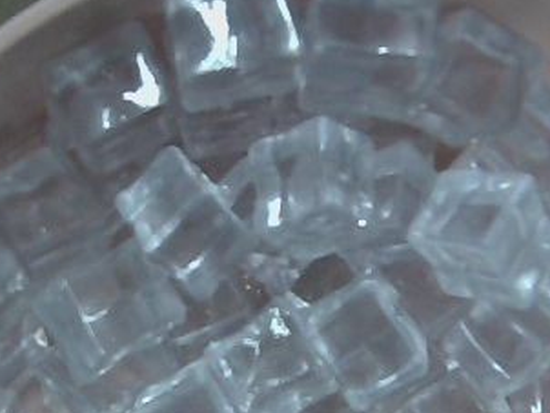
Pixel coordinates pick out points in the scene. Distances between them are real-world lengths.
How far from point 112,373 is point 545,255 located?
9.9cm

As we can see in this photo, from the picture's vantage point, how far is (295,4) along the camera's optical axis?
0.16 meters

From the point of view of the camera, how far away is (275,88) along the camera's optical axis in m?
0.17

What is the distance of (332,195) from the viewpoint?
184mm

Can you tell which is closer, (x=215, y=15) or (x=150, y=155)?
(x=215, y=15)

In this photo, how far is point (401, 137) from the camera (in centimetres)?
18.6

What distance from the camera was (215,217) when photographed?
0.603 ft

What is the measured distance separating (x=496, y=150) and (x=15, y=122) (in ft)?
0.33

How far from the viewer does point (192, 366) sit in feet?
0.62

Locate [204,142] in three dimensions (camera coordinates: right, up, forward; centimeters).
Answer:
(-1.5, 1.3, 18.0)

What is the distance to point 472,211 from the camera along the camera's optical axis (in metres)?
0.18

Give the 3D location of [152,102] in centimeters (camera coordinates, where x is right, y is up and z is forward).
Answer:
(-2.5, 2.1, 17.1)

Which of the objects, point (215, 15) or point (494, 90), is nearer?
point (215, 15)

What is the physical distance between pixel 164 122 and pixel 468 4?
0.209 feet

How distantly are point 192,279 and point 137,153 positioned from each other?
31 millimetres

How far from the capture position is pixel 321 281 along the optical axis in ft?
0.63

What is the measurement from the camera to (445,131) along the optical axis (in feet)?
0.60

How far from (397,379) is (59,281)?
0.08m

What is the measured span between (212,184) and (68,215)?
0.03 m

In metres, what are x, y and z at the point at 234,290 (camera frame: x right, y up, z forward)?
(-0.009, -0.019, 0.189)

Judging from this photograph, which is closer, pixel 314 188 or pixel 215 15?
pixel 215 15
